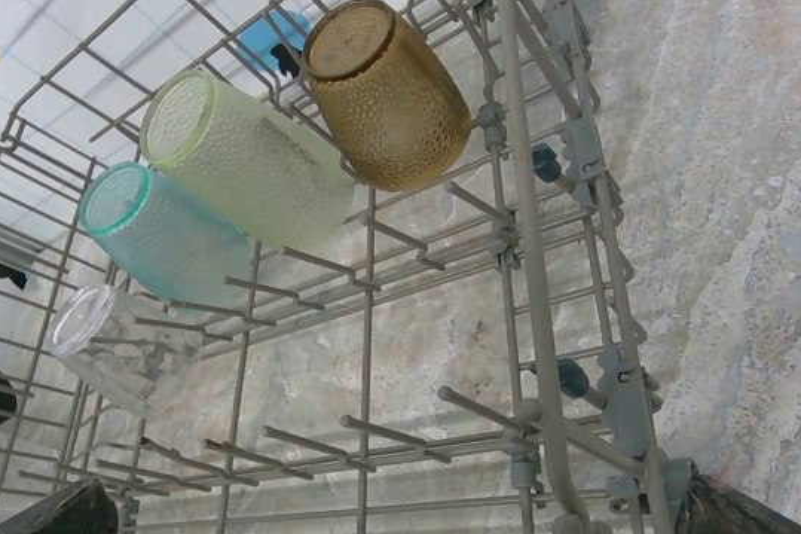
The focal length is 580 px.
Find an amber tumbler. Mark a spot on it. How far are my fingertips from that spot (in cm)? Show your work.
Where the fingertips would meet: pixel (394, 509), depth ≈ 9.5 cm
Amber tumbler: pixel (394, 109), depth ≈ 28.3 cm
Ahead = object depth − fingertip depth = 28.3 − 9.5 = 18.8 cm
Right of the fingertips ≈ 0.4 cm
Down from the fingertips ≈ -12.6 cm
Total distance = √(ahead² + right² + down²) = √(18.8² + 0.4² + (-12.6)²) = 22.6 cm
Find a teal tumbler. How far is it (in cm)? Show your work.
Pixel: (165, 237)
Edges: (92, 184), (240, 295)
Apparent span = √((240 − 92)² + (295 − 184)²) = 185 px
Physical span ≈ 12.0 cm
Distance from the camera = focal length × physical span ÷ apparent span = 580 × 12.0 ÷ 185 = 37.6 cm
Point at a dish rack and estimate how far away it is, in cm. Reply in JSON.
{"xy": [407, 274], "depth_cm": 34.2}
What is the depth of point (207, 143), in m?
0.302
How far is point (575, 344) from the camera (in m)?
0.292
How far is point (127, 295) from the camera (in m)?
0.384
